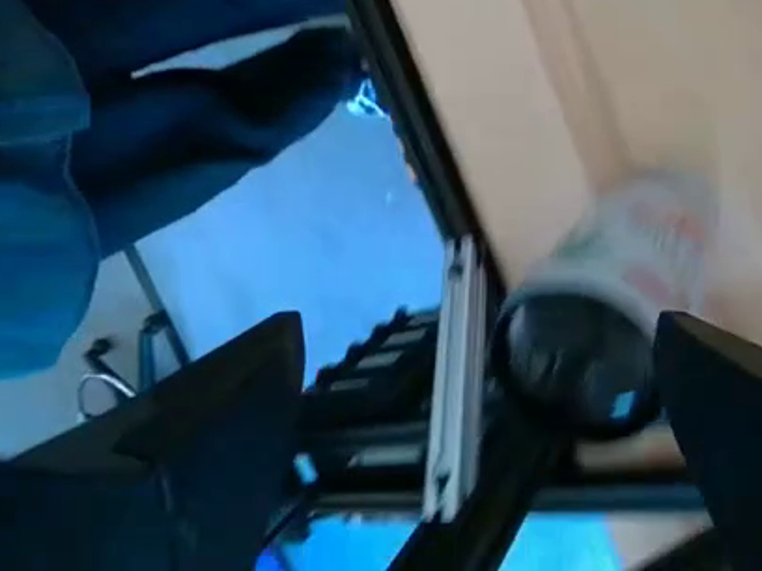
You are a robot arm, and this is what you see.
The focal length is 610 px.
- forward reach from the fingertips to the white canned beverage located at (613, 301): 6 centimetres
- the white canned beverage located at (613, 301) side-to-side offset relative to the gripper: 4 centimetres right
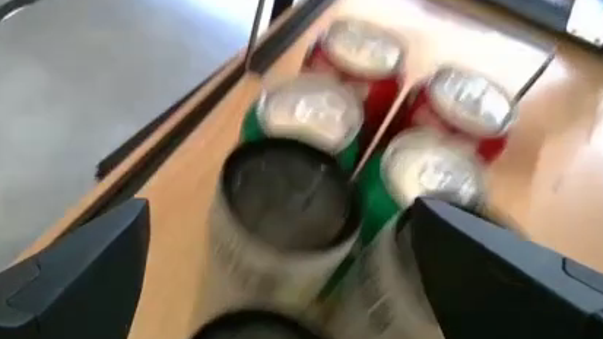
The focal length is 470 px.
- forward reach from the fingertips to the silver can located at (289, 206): 5 centimetres
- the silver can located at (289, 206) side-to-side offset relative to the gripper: 1 centimetre right
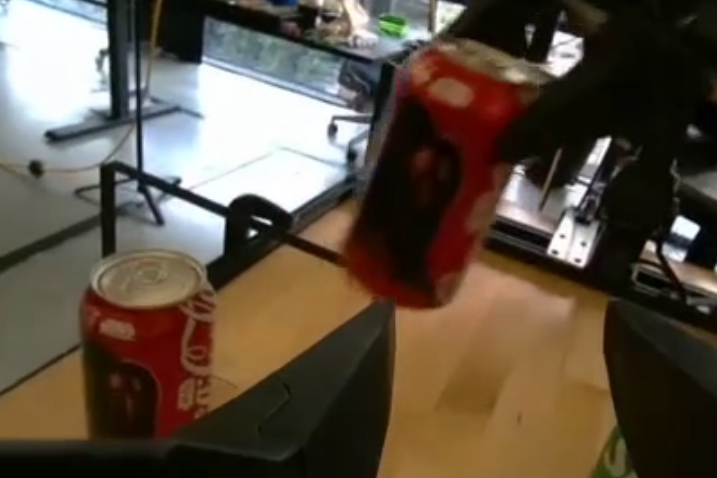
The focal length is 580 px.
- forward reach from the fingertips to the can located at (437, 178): 15 centimetres
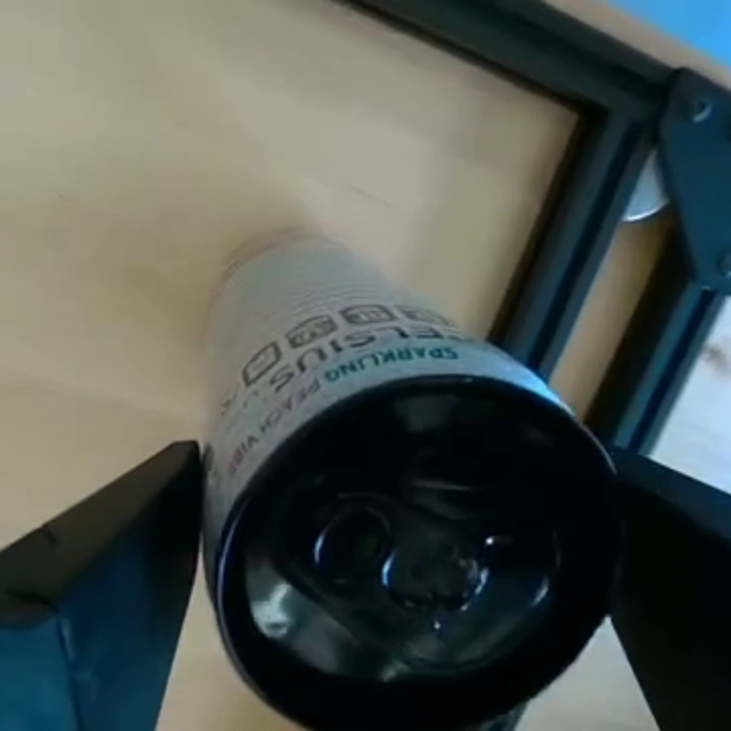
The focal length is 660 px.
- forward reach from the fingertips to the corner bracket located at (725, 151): 13 centimetres
